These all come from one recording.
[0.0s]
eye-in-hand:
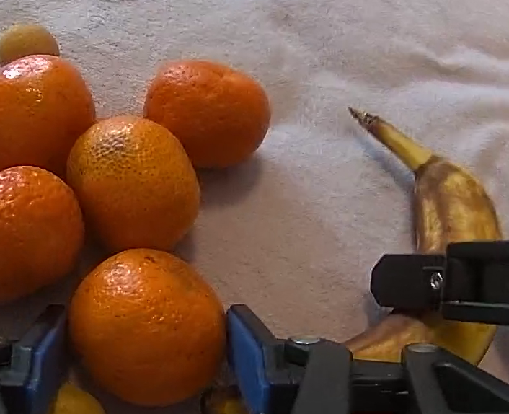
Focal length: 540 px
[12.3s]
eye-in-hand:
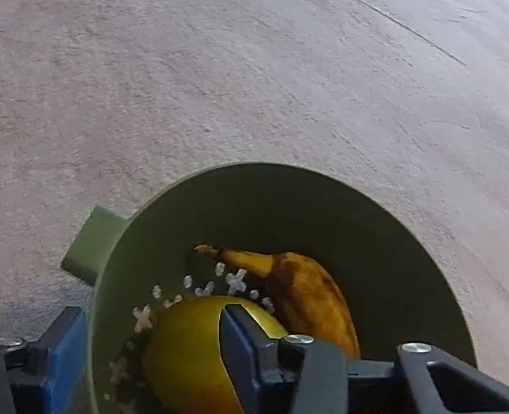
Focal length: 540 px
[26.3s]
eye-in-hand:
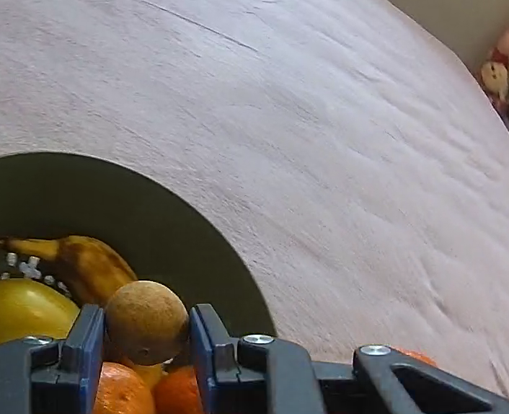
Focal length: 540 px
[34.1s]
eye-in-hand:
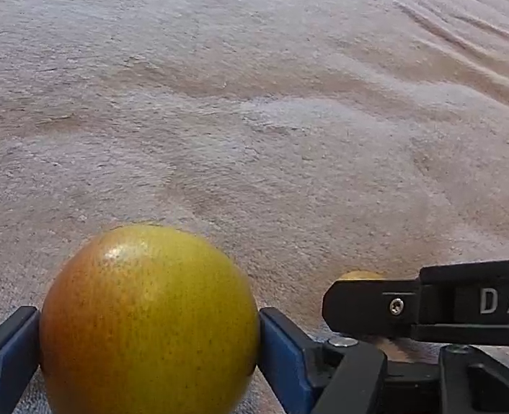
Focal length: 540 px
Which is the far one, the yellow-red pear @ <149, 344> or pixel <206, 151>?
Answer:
Farther: pixel <206, 151>
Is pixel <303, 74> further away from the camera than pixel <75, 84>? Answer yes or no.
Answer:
yes
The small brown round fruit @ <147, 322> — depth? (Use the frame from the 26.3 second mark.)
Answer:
0.144 metres from the camera.
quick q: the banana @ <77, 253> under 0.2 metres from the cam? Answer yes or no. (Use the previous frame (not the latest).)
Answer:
no
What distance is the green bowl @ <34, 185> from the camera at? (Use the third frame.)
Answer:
I'd say 0.270 metres.
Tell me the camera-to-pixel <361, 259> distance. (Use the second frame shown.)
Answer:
Roughly 0.297 metres from the viewpoint.
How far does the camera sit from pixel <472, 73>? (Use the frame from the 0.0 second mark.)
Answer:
Somewhere near 0.305 metres.
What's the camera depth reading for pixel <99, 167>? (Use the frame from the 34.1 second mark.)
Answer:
Pixel <99, 167> sits about 0.217 metres away.
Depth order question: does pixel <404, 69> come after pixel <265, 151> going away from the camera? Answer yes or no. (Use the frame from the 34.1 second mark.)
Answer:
yes
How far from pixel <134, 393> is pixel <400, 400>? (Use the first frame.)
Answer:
About 0.070 metres apart.
